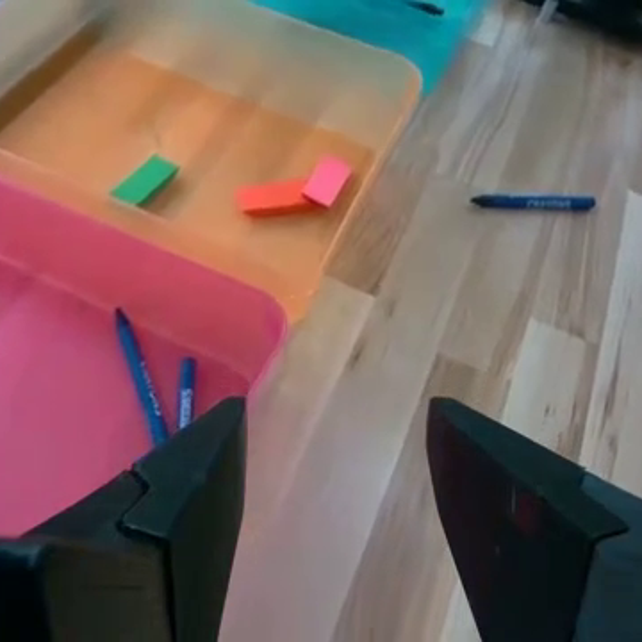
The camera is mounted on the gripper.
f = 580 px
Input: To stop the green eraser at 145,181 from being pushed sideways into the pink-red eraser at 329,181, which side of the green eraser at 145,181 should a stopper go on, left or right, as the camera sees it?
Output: Right.
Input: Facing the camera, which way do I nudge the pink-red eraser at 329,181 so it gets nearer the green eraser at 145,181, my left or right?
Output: Right.
